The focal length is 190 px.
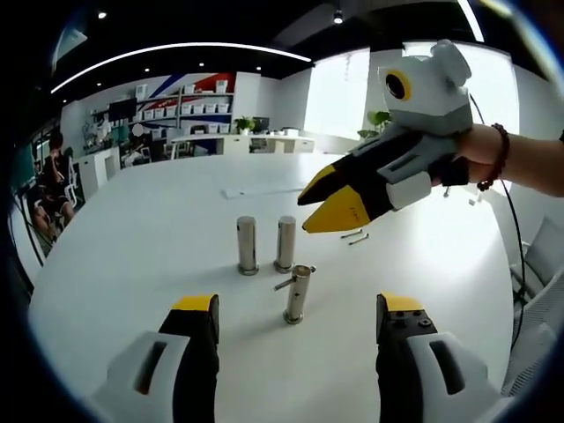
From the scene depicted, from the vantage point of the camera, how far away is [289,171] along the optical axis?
66.0 cm

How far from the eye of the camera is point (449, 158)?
9.6 cm

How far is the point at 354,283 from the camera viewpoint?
0.20m

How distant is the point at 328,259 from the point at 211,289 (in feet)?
0.50

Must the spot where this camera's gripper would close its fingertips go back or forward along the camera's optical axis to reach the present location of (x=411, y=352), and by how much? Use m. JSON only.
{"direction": "back", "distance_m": 0.069}

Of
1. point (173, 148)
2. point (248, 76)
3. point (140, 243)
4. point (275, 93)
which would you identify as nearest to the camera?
point (140, 243)

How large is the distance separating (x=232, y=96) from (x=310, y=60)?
7.665 feet

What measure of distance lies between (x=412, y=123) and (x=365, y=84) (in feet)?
11.64

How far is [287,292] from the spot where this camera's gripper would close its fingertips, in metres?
0.07

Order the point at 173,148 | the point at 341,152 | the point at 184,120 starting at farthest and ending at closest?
the point at 184,120 > the point at 341,152 > the point at 173,148

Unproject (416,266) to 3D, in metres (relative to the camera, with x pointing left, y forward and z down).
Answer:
(-0.189, 0.237, 0.080)

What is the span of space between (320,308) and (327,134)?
3974mm

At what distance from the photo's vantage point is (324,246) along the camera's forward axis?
0.27 meters

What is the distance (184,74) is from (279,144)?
3.68 metres

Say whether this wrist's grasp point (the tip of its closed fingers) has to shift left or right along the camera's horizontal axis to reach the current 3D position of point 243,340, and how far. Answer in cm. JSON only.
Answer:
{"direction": "left", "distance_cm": 4.6}

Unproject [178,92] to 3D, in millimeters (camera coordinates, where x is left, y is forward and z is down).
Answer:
(3076, 3451, -3248)

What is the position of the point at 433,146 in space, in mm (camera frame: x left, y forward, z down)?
(-101, 102, -50)

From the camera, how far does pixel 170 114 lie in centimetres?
348.3

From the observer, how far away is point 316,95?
369.7 cm

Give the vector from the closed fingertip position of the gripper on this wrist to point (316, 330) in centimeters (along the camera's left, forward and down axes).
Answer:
(-1.7, 3.1, 4.6)

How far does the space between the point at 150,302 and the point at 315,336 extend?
0.557ft

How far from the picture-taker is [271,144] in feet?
12.29

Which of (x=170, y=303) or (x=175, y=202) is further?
(x=175, y=202)

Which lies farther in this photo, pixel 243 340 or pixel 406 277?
pixel 406 277

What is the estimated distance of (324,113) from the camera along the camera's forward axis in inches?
142.06

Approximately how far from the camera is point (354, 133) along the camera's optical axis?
120.38 inches

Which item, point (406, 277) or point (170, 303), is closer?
point (170, 303)
